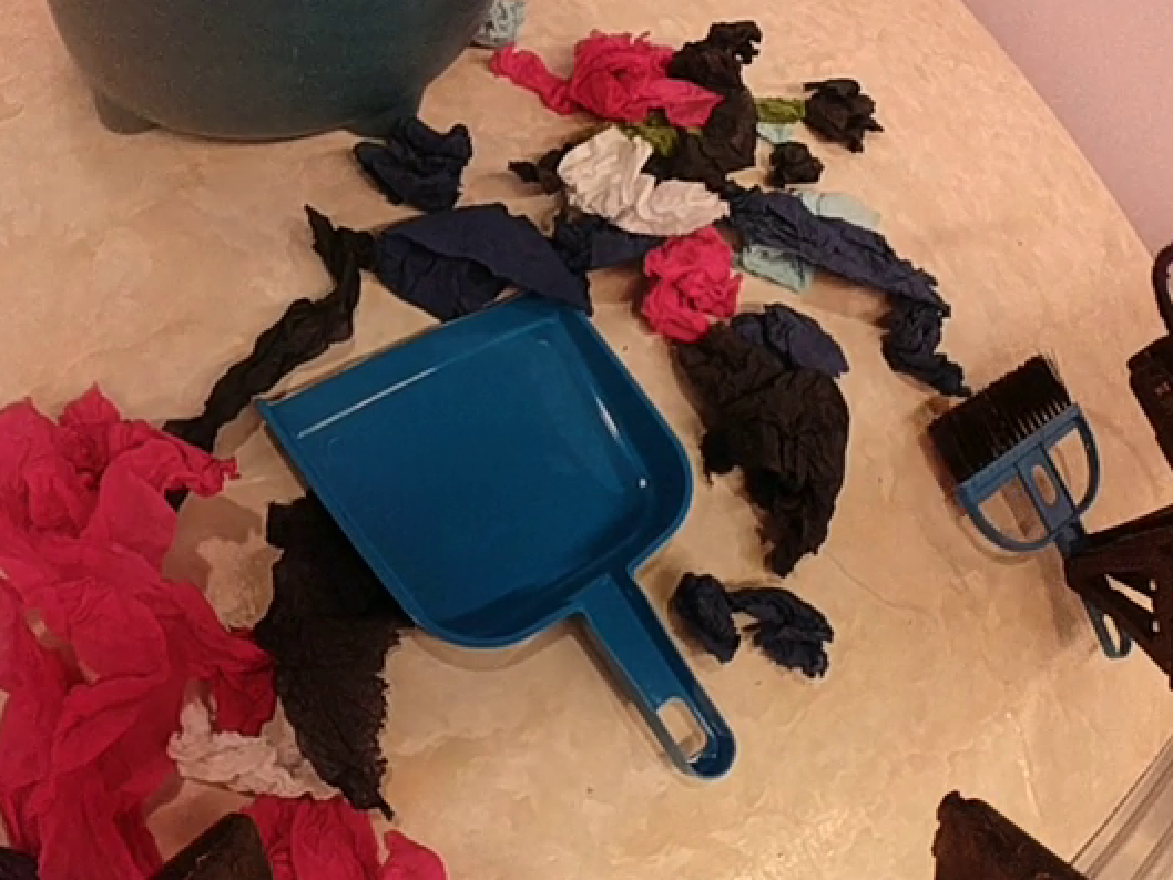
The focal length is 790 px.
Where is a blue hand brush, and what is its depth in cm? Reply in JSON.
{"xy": [998, 437], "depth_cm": 33.6}
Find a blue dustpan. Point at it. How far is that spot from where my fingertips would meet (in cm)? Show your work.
Where the fingertips would meet: at (604, 860), depth ≈ 9.4 cm
Blue dustpan: at (491, 459), depth ≈ 27.4 cm
Ahead = object depth - fingertip depth = 27.4 - 9.4 = 18.0 cm
Right of the fingertips ≈ -3.8 cm
Down from the fingertips ≈ -5.5 cm
Total distance = sqrt(ahead^2 + right^2 + down^2) = sqrt(18.0^2 + (-3.8)^2 + (-5.5)^2) = 19.2 cm
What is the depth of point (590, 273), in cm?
32.1
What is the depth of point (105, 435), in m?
0.217
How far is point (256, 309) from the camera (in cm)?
26.8
